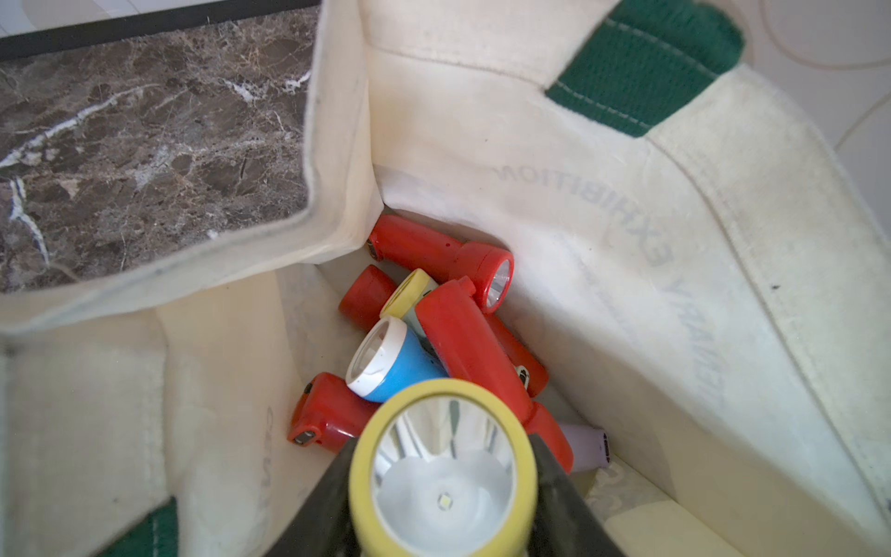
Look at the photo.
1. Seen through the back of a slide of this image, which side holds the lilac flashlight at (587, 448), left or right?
left
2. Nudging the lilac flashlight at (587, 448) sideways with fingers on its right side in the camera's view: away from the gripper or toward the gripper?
toward the gripper
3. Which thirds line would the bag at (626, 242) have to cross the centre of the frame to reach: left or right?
left
